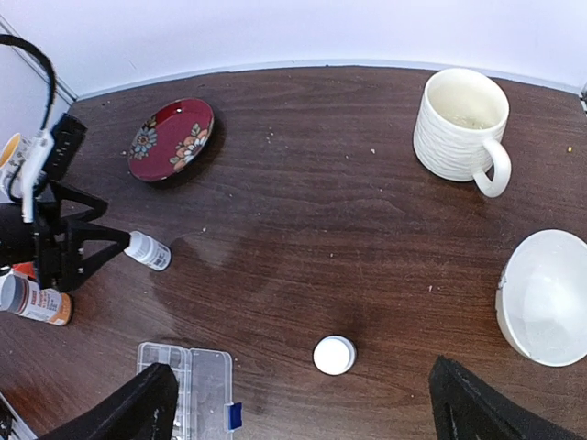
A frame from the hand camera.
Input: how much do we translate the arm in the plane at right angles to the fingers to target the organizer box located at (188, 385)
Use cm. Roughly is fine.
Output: Left: 12 cm, down: 19 cm.
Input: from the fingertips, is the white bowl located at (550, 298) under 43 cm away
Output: Yes.
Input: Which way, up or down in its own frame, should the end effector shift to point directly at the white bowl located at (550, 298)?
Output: Down.
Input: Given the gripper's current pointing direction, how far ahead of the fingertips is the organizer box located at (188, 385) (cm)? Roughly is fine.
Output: 13 cm.
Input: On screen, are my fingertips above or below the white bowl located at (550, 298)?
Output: Below.
